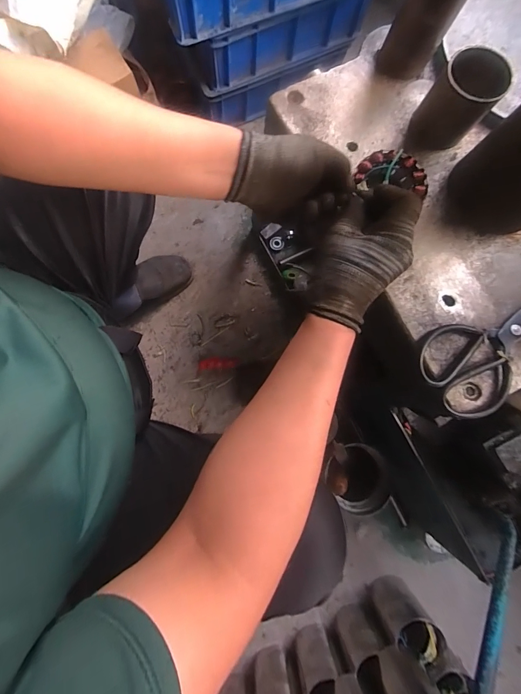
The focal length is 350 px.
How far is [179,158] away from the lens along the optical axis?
0.961 feet

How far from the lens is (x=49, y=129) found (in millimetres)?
244

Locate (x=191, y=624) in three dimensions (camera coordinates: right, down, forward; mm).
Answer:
(-47, 173, 253)

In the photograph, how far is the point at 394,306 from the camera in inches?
16.58

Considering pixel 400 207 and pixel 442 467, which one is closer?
pixel 400 207

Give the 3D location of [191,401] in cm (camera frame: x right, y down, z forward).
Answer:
(-16.7, 11.4, 83.7)

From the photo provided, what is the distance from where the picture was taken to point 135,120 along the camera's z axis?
10.50 inches

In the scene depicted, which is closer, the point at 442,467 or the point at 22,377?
the point at 22,377

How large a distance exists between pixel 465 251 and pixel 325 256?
0.203 meters

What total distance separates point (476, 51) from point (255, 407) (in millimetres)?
453

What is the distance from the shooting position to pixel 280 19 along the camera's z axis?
1.984ft

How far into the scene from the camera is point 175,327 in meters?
0.837

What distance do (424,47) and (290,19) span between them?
0.402 meters

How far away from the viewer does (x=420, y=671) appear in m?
0.736

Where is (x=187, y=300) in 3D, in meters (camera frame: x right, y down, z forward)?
(-0.187, -0.128, 0.843)

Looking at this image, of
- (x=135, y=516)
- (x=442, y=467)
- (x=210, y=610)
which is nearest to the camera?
(x=210, y=610)

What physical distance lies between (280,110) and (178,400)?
2.085 ft

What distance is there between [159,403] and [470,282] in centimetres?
66.1

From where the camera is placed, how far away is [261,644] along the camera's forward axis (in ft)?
2.742

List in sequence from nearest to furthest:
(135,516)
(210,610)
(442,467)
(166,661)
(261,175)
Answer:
(166,661), (210,610), (261,175), (135,516), (442,467)

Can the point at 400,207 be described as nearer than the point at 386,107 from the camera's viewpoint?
Yes

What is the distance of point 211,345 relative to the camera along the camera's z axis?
84.0 centimetres

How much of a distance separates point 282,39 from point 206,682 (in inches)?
38.39
